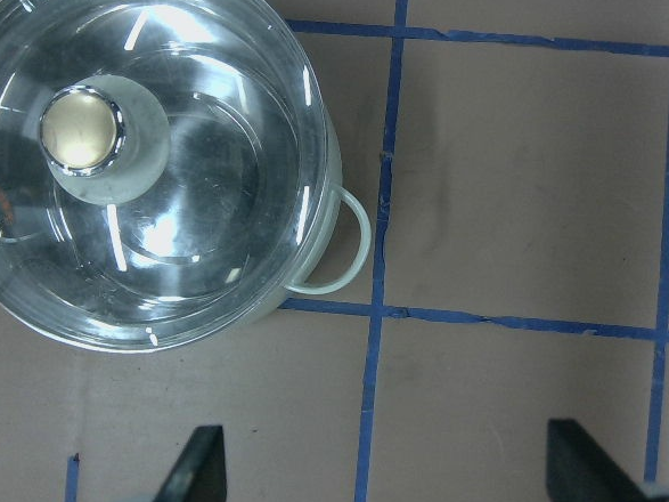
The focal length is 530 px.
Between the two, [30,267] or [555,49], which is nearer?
[30,267]

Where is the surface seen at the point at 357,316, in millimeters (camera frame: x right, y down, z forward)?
(19, 55, 445)

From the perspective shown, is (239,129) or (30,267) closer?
(30,267)

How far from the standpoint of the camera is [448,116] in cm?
44.2

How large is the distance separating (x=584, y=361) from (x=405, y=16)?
1.073 ft

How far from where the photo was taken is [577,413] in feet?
1.428

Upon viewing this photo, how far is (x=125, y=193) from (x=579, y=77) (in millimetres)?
372

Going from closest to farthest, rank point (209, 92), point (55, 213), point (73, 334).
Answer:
point (73, 334) → point (55, 213) → point (209, 92)

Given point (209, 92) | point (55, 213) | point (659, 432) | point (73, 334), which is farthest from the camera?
point (659, 432)

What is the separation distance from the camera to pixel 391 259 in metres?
0.444

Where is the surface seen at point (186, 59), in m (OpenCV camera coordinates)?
(-0.107, -0.138, 0.379)

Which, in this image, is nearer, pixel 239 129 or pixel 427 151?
pixel 239 129

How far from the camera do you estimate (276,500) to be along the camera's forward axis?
448 mm

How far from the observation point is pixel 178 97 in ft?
1.280

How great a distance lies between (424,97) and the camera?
17.43 inches

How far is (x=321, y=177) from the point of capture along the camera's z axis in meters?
0.321

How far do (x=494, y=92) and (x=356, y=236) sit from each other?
16.9cm

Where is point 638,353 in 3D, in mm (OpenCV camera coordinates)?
(253, 85, 433)

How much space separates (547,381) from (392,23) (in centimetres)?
32.9

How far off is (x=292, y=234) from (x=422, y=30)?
0.235 m

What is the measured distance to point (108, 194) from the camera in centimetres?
28.5

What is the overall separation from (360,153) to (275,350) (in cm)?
18.2

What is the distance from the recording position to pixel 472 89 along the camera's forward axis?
441mm
